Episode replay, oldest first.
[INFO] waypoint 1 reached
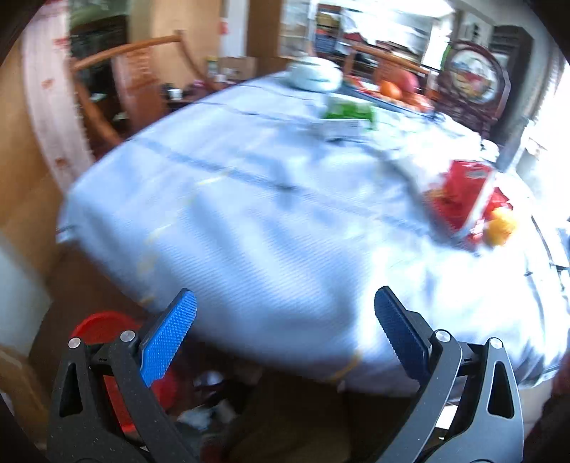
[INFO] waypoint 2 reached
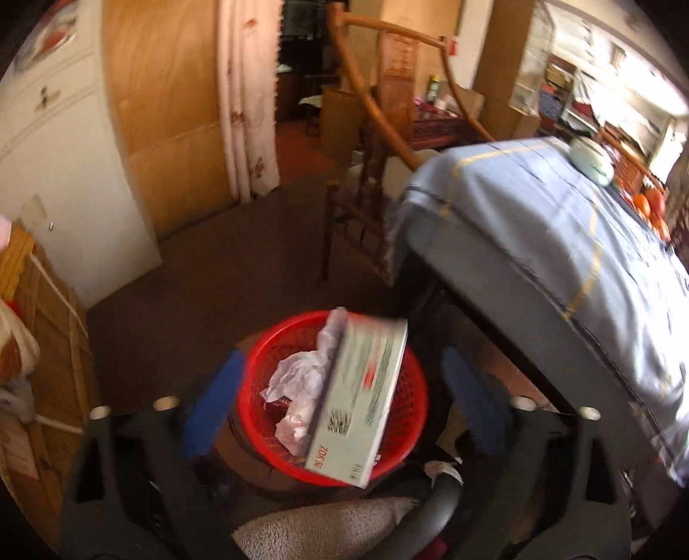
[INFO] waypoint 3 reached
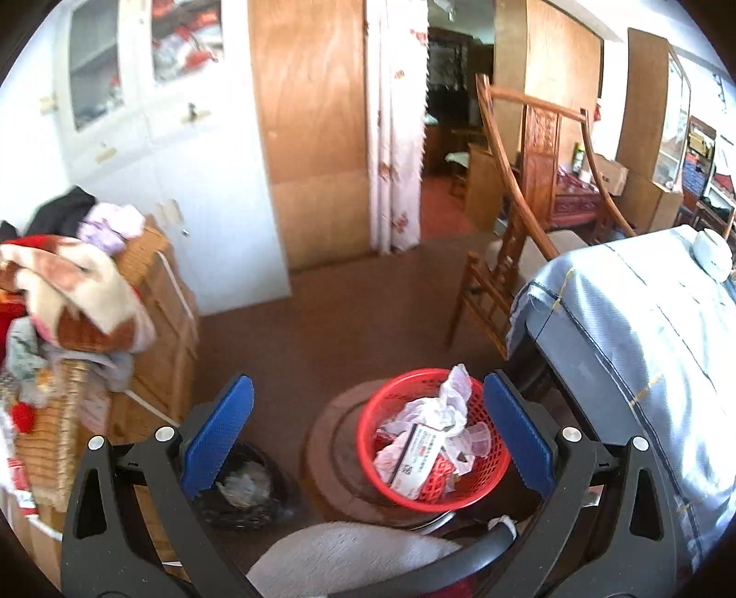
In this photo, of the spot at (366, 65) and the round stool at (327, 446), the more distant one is the spot at (366, 65).
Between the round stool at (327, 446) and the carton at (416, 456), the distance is 0.214 meters.
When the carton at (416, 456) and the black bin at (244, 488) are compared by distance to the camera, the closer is the carton.
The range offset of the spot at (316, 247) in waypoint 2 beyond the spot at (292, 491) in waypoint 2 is 0.904 meters.
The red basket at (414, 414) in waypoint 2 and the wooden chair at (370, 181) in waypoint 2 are 0.526 meters apart.
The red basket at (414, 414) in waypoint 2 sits 0.266 meters from the camera.
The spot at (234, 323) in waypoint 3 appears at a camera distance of 1.202 meters.
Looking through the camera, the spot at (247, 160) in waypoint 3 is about 0.884 meters away.
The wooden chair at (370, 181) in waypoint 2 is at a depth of 0.619 meters.
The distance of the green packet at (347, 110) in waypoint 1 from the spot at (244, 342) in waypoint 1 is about 0.302 meters.
